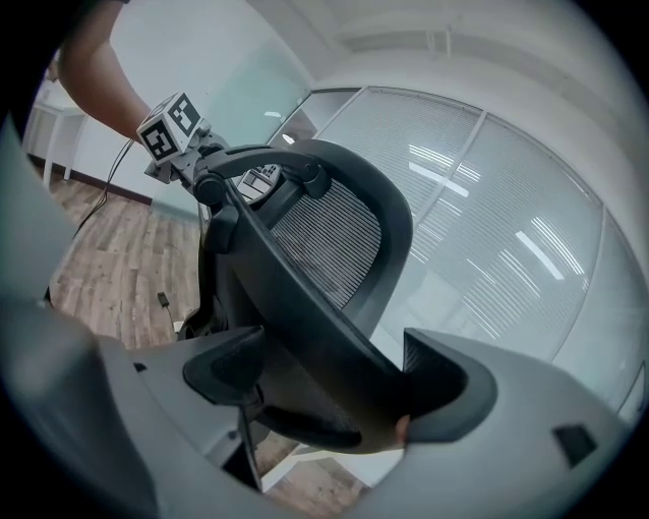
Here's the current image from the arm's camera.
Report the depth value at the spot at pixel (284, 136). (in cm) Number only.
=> 153.8
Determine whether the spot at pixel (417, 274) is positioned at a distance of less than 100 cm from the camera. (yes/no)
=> Yes
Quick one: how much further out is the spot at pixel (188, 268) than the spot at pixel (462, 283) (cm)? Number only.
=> 50.3
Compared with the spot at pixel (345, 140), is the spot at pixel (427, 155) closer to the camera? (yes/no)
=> Yes
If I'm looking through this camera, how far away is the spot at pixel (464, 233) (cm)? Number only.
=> 53.9
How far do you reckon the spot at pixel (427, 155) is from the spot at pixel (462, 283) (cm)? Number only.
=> 68.3
